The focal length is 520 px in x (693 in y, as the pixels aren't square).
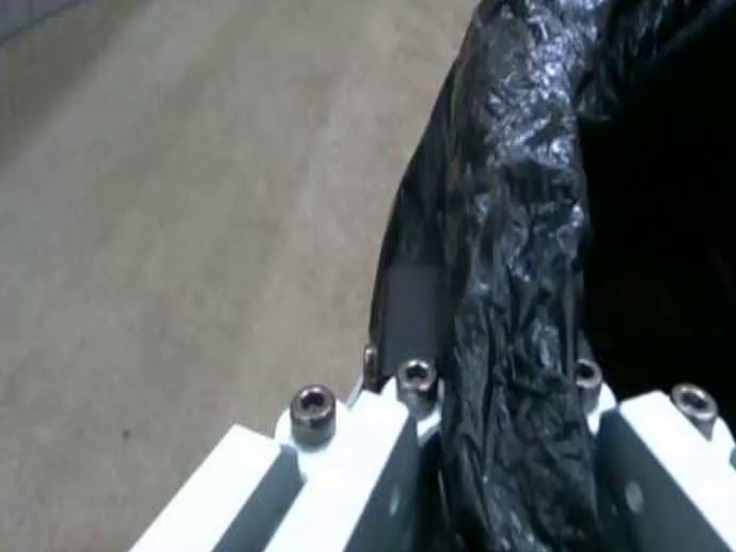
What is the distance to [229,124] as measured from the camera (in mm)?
743

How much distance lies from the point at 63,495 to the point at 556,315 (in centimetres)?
48.2

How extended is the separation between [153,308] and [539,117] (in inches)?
21.00

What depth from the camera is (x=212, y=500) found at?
0.079 metres

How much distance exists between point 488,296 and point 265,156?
666 mm

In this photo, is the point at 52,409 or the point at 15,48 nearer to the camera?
the point at 52,409

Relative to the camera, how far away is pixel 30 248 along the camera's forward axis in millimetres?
570

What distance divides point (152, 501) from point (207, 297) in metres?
0.174

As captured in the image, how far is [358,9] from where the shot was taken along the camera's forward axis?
101.1 cm

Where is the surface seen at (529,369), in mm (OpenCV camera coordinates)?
(28, 12, 90)

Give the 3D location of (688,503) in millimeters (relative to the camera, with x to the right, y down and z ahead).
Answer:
(44, 24, 69)

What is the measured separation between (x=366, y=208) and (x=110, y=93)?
0.355 meters

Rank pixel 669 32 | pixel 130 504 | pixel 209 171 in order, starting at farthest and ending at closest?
pixel 209 171, pixel 130 504, pixel 669 32

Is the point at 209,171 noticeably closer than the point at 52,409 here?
No

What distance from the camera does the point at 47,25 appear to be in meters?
0.749

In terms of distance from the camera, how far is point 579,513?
3.26 inches

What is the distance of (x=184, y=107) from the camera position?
0.737m

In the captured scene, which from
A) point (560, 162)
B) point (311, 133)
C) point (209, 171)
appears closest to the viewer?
point (560, 162)

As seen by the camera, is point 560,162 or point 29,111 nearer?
point 560,162

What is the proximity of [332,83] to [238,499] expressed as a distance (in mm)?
819

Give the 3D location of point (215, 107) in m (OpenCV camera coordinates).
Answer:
(-0.211, -0.178, 0.753)

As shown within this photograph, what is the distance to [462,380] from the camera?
0.299 ft

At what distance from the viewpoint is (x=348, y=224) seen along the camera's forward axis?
2.296 ft
